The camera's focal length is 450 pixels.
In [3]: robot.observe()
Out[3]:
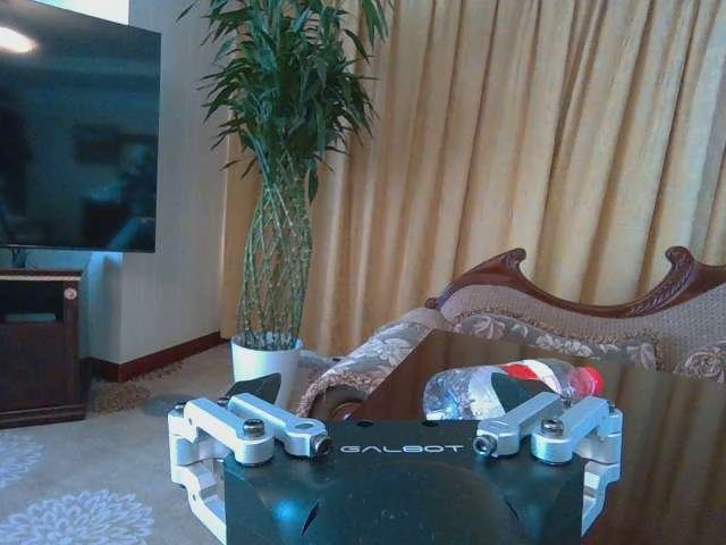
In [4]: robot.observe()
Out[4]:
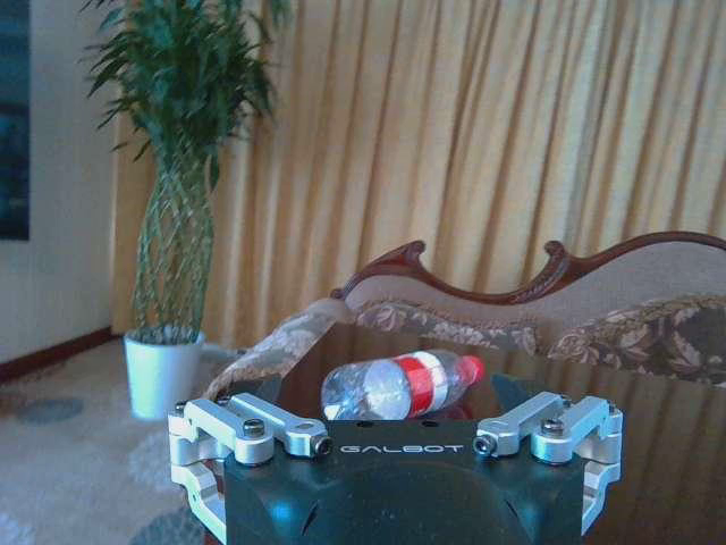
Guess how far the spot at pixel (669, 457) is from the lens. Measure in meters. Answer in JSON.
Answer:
{"answer_m": 0.4}
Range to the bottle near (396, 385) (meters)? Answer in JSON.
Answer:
{"answer_m": 0.4}
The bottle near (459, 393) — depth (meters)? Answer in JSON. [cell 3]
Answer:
{"answer_m": 0.4}
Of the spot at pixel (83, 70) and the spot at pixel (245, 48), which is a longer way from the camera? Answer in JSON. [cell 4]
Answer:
{"answer": "spot at pixel (83, 70)"}
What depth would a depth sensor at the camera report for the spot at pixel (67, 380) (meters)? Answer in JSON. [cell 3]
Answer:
{"answer_m": 1.8}
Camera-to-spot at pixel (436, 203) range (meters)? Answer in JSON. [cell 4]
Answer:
{"answer_m": 2.3}
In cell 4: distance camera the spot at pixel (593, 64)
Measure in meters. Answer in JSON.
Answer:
{"answer_m": 2.1}
